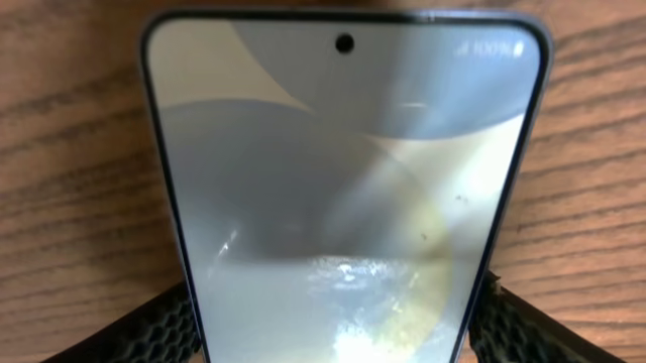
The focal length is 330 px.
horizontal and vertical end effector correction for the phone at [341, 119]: 0.2 inches to the right and 2.1 inches up.
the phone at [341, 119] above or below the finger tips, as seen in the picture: Above.
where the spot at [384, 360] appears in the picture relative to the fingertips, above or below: Below.
